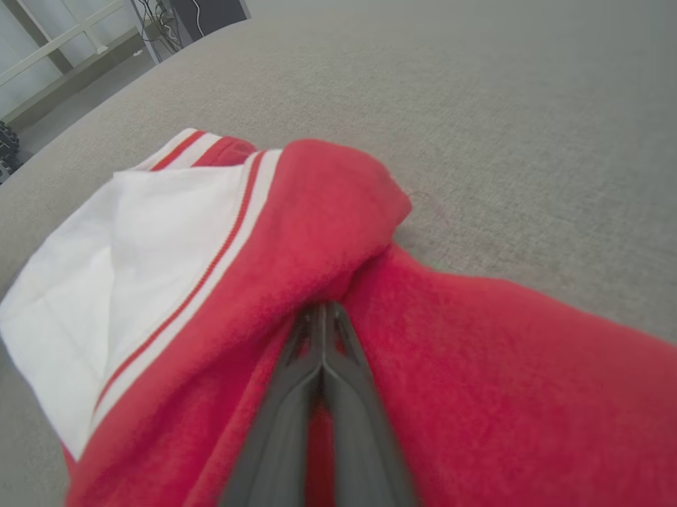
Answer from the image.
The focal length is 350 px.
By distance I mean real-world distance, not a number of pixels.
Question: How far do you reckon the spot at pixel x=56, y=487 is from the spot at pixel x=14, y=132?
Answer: 177.2cm

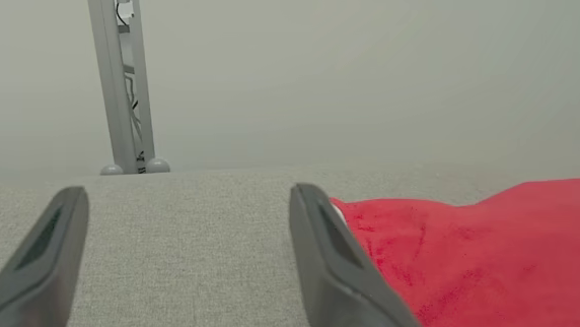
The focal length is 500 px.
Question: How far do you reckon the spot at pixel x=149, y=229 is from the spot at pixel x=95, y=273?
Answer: 6.4cm

